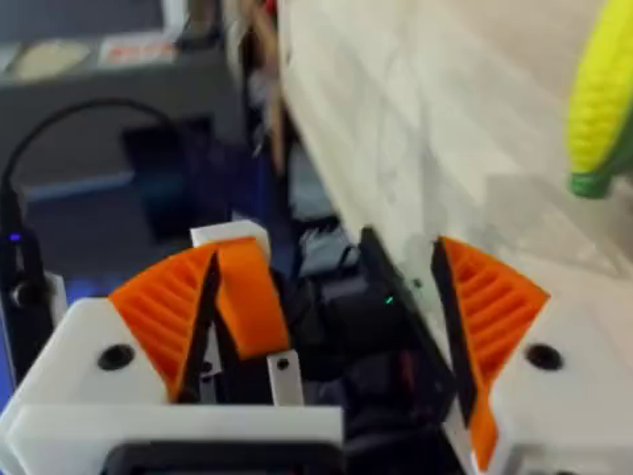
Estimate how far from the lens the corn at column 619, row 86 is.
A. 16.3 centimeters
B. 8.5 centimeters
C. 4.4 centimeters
A
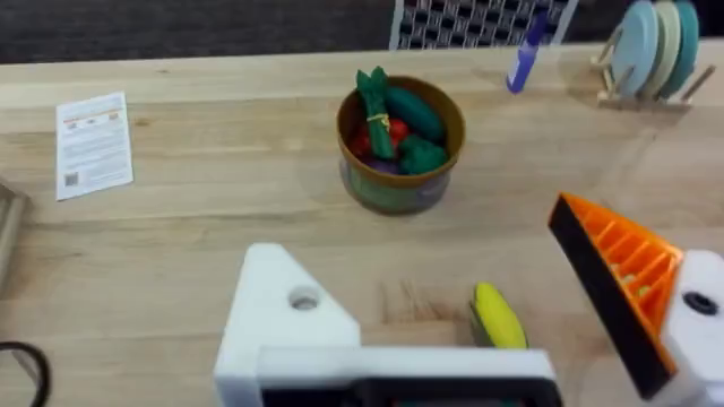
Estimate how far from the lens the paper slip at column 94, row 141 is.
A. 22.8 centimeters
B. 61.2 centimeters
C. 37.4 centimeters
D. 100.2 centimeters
B
